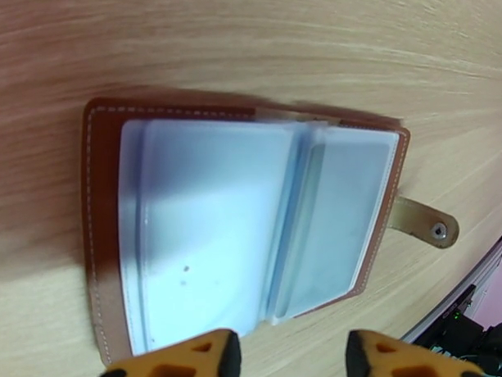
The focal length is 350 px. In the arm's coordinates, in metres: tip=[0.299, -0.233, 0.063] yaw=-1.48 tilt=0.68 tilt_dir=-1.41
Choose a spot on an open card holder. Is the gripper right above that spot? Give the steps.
Open card holder: at (202, 221)
Spot straight below the gripper: (218, 268)
Offset right in the picture ~ -0.003 m
Offset up in the picture ~ 0.021 m
Picture right, in the arm's axes = (cos(yaw), sin(yaw)) = (cos(-1.48), sin(-1.48)) = (0.091, -0.996)
Picture up, in the arm's axes = (-sin(yaw), cos(yaw)) = (0.996, 0.091)
Move = offset right * picture right + offset up * picture up = -0.003 * (0.091, -0.996) + 0.021 * (0.996, 0.091) = (0.021, 0.005) m
Target = tip + move = (0.299, -0.233) + (0.021, 0.005) = (0.320, -0.228) m
Distance to move = sqrt(0.021**2 + 0.005**2) = 0.022 m
Lined up (within 0.02 m)? 0.022 >= 0.02, so no
